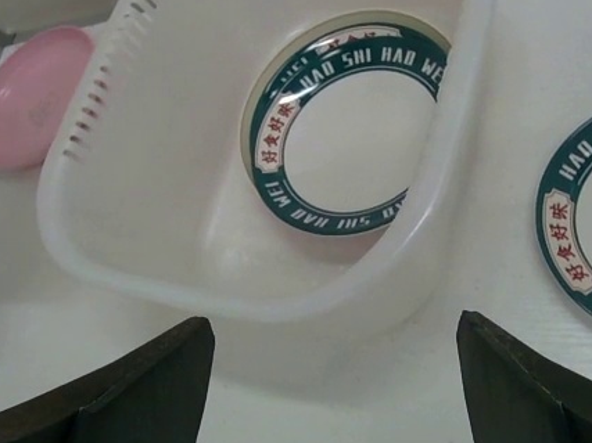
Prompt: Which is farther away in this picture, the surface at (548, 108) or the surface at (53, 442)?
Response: The surface at (548, 108)

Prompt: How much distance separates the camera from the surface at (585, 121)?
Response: 39.0 centimeters

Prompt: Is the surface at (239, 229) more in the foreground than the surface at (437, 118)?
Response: No

